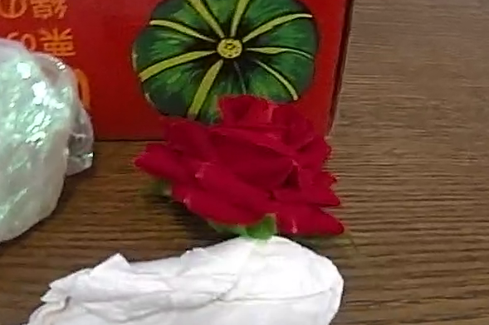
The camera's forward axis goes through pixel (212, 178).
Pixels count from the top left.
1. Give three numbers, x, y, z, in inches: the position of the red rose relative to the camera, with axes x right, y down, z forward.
(0.5, -0.3, 6.6)
